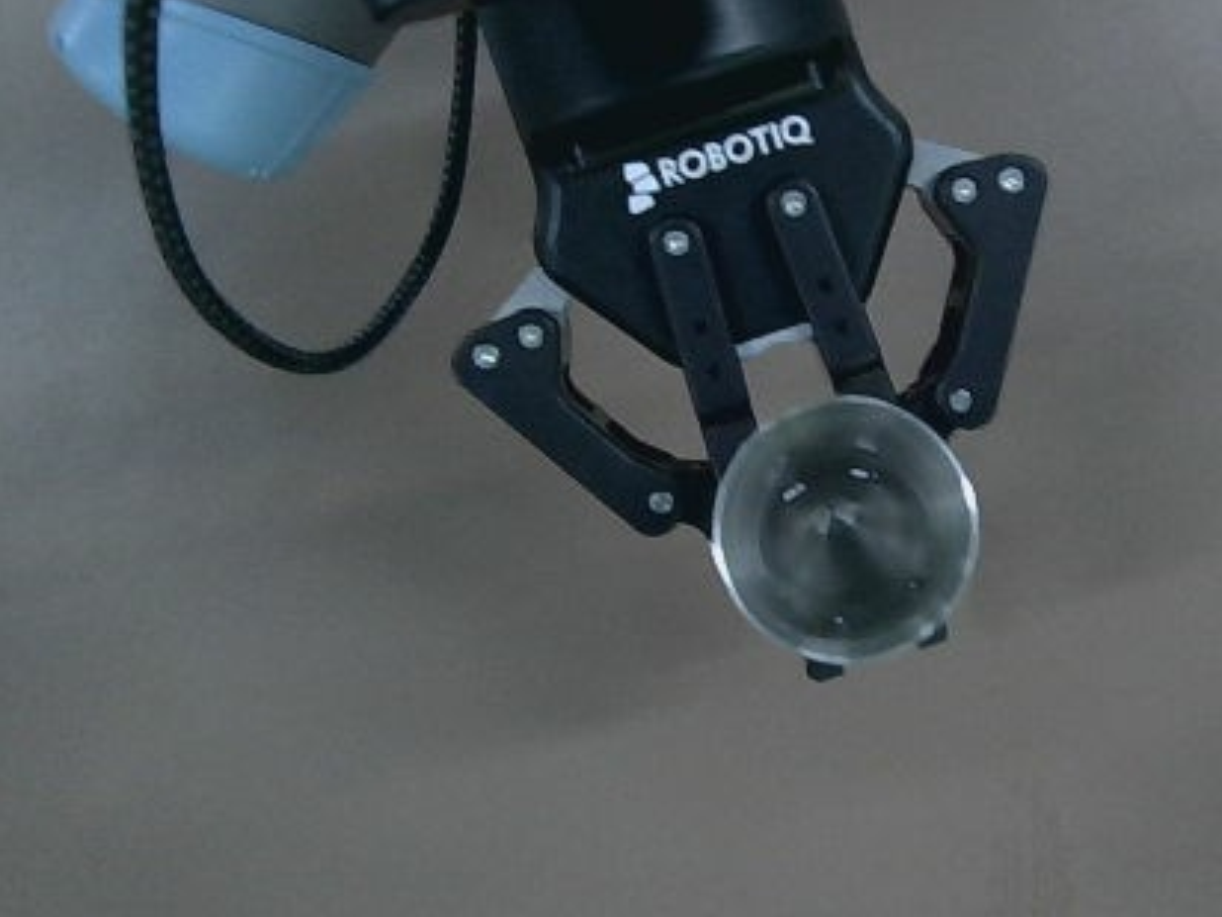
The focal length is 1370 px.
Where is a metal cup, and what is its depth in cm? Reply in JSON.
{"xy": [843, 538], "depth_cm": 26.7}
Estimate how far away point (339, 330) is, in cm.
52.3
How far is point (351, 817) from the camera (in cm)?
41.8
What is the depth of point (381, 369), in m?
0.510
